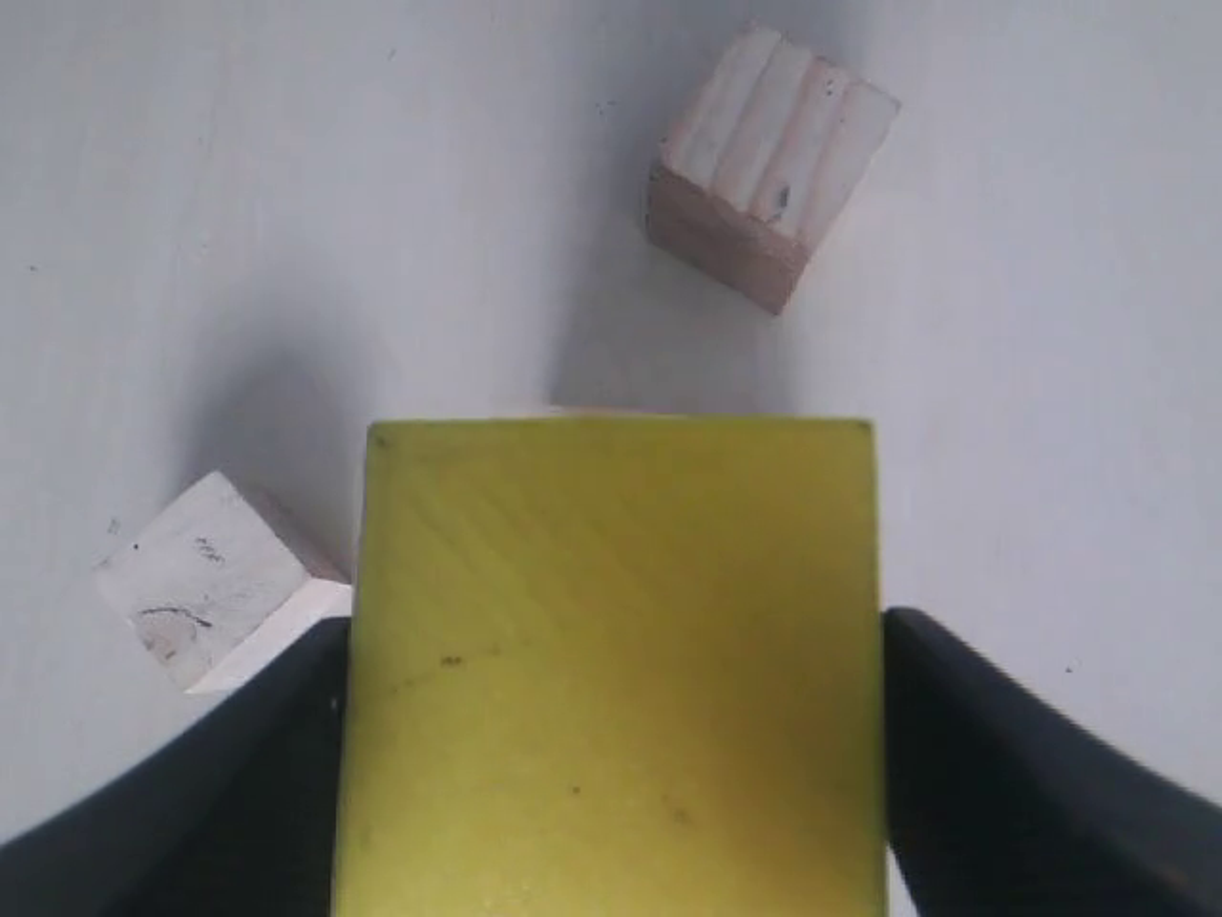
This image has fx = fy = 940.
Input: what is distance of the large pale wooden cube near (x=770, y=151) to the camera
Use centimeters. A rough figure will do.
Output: It's about 25 centimeters away.
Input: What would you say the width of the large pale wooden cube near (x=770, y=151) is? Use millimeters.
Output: Around 49 millimeters across.
